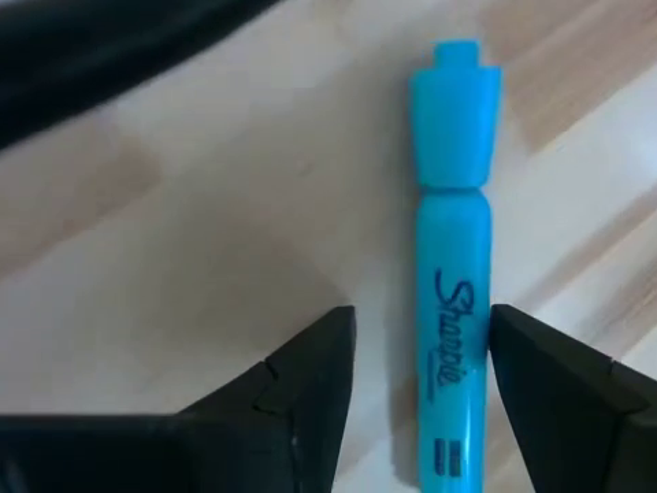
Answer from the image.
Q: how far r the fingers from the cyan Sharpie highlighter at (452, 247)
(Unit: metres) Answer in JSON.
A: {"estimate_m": 0.027}
